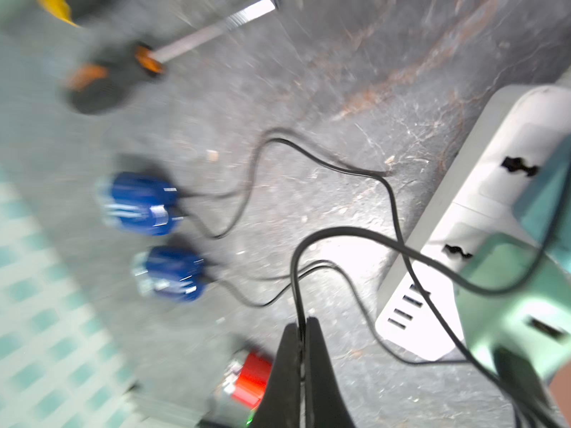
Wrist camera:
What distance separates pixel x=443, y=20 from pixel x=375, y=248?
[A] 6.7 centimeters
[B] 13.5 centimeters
B
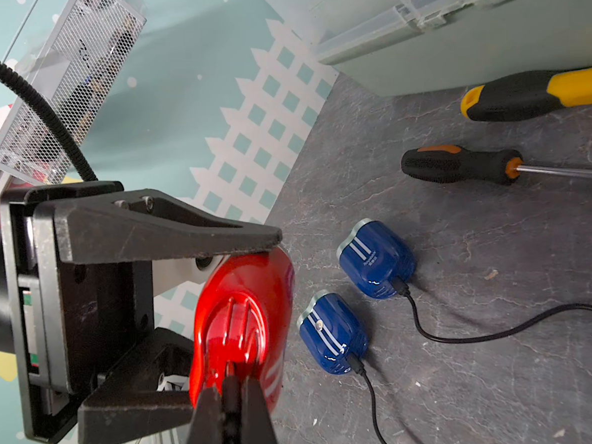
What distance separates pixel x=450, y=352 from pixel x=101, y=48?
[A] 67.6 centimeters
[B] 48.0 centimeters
B
